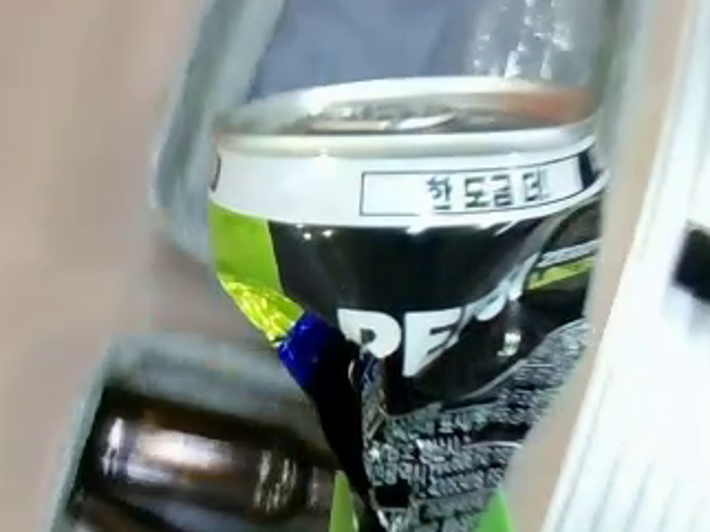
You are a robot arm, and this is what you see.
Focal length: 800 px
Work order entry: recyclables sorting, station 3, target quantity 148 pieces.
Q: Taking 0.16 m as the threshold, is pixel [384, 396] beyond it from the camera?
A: No.
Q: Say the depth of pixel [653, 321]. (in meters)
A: 0.626 m.
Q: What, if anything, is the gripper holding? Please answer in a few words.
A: A crushed drink can
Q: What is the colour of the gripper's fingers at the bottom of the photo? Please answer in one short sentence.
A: The gripper's fingers are bright green.
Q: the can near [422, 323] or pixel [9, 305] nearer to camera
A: The can near [422, 323].
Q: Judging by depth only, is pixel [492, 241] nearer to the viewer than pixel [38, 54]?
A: Yes.
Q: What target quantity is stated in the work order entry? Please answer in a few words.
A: 148 pieces
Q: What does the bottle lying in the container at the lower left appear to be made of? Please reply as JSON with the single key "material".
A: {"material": "glass"}
